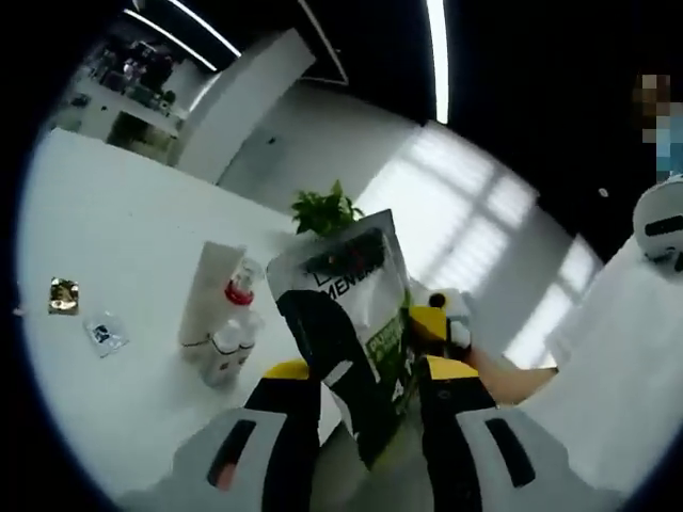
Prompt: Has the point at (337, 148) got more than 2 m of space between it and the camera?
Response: yep

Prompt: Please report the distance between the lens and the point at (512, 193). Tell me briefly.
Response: 2.11 m.

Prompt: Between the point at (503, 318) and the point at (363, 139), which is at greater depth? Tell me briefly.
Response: The point at (363, 139) is farther.

